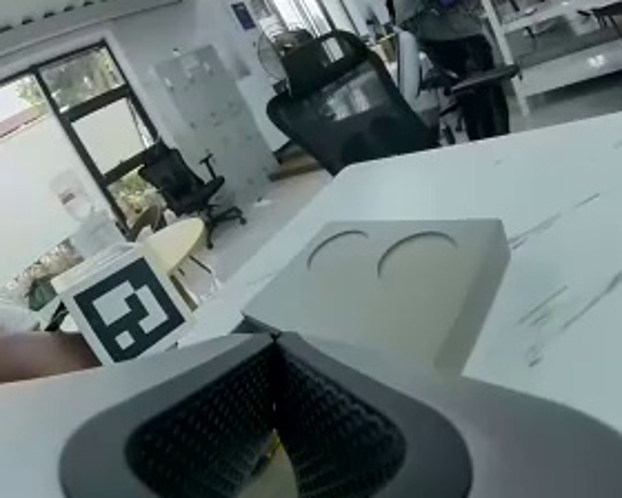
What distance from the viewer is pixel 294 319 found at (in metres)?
0.346

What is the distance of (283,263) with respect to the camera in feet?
1.830

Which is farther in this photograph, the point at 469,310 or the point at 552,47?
the point at 552,47

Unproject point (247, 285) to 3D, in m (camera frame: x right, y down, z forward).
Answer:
(-0.103, 0.062, 0.549)

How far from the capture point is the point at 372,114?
1.102 metres

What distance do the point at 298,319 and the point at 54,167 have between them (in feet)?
12.299

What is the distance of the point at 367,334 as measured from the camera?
284 millimetres

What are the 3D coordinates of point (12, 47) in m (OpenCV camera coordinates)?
(-2.897, -1.787, 2.108)

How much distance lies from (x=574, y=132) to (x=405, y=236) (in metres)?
0.334

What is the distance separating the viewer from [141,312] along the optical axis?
0.196 meters

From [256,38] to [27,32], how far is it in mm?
3141

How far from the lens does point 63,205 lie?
8.528 feet

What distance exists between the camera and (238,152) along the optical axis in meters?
3.734

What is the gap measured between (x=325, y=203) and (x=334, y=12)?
5417mm

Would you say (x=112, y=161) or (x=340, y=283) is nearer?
(x=340, y=283)

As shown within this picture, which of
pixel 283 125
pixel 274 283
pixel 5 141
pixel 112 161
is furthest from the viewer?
pixel 112 161

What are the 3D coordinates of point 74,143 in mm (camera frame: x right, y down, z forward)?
(-2556, -1039, 2972)

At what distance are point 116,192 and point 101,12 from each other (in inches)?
82.82

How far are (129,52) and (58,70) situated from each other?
85.3 cm

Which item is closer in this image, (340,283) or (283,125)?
(340,283)

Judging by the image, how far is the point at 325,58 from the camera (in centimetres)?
102.2

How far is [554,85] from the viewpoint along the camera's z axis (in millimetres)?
1892

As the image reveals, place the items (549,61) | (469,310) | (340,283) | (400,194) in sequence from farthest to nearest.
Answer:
(549,61) → (400,194) → (340,283) → (469,310)
